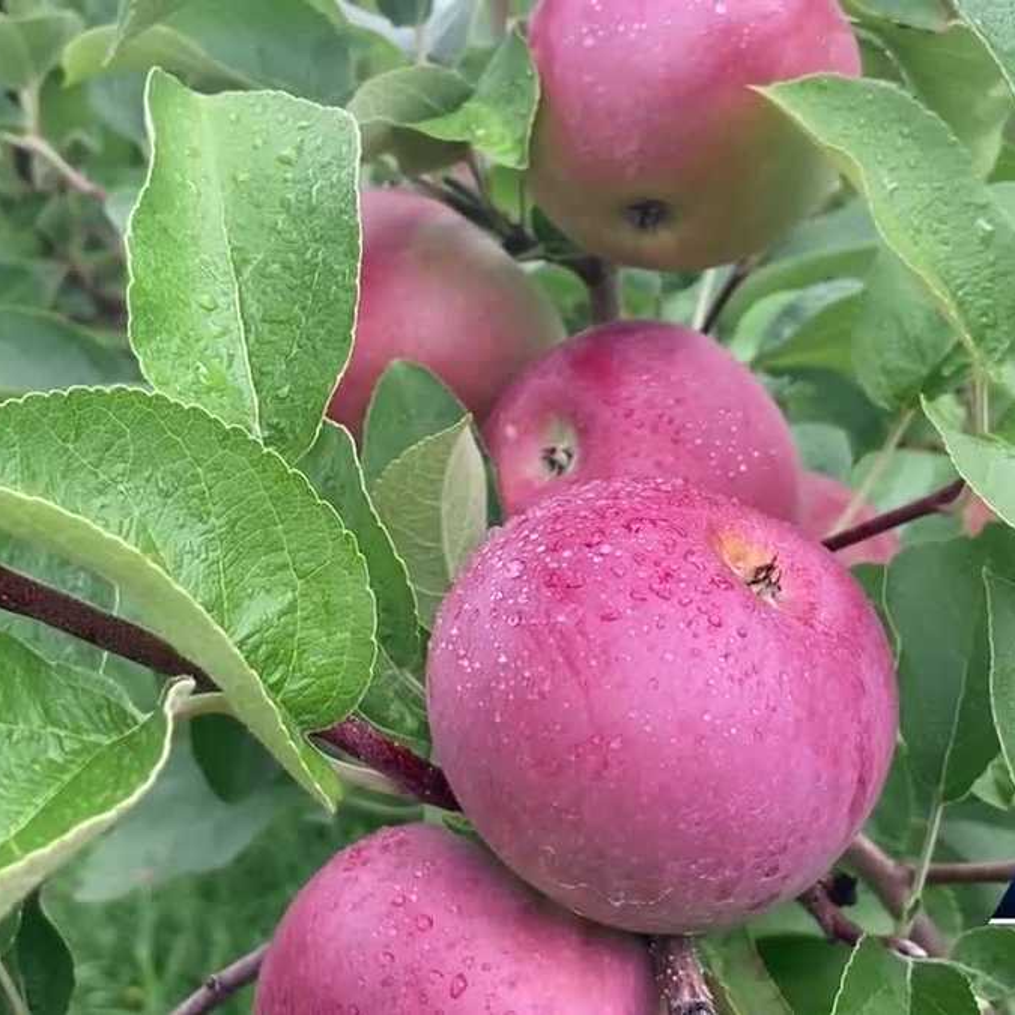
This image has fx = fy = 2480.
Not the length, the width: how wide is the apple @ [659, 702] (centimeters)? A rough figure will do. About 7 cm
Give me the range from the camera to the apple @ [659, 702]. Report lengths in centimeters. A rough figure will do. About 37 cm
